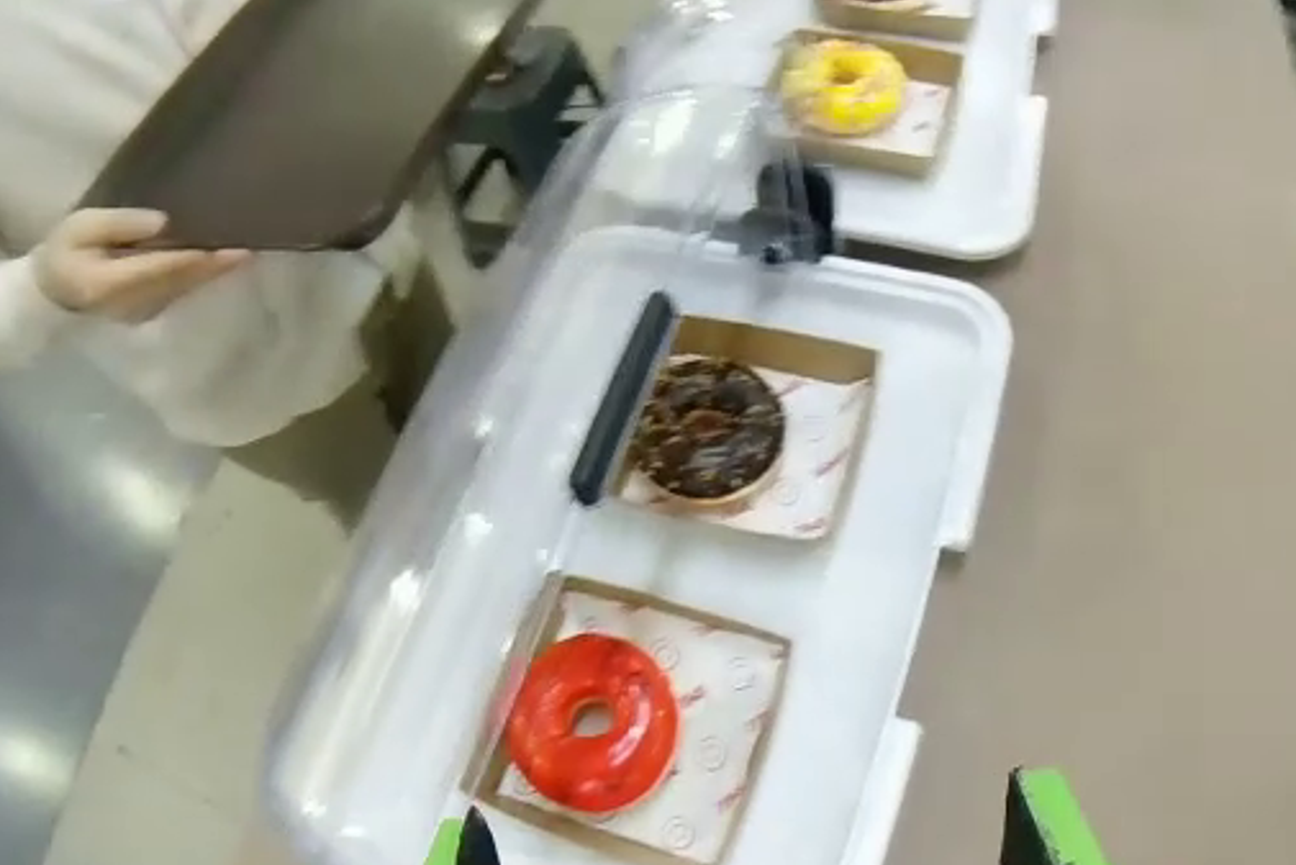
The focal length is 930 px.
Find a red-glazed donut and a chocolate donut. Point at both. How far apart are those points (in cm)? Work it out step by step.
Red-glazed donut: pixel (594, 773), depth ≈ 44.8 cm
Chocolate donut: pixel (707, 445), depth ≈ 51.9 cm
Gap across the image ≈ 17.8 cm
Depth gap = 51.9 − 44.8 = 7.1 cm
Distance = √(gap across the image² + depth gap²) = √(17.8² + 7.1²) = 19.2 cm
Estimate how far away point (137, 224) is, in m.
0.438
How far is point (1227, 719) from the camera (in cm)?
43.9
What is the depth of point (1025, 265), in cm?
57.9
